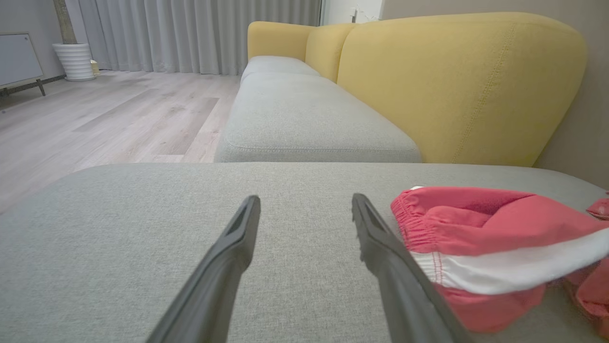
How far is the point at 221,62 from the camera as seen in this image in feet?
10.773

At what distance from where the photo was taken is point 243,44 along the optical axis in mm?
3211

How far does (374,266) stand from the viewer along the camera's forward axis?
8.3 cm

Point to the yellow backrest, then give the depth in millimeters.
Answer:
(452,85), 592 millimeters

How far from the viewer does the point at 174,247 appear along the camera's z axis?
0.226m

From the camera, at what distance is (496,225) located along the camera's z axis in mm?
188

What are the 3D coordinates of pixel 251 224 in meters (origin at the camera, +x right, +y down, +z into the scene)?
(-0.020, 0.016, 0.089)

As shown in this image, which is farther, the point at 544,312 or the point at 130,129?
the point at 130,129

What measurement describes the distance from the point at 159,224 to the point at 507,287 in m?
0.313

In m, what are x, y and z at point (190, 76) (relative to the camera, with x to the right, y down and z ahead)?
(-1.501, -1.385, 3.034)

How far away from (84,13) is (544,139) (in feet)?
14.621

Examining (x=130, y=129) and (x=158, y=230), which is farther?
(x=130, y=129)

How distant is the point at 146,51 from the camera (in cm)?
304.8

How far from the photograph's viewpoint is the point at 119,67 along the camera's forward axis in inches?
121.24

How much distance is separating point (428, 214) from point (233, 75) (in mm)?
3726

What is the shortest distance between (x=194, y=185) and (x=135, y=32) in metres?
3.839

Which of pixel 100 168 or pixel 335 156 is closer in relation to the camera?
pixel 100 168

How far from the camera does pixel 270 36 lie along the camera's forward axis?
243.8cm
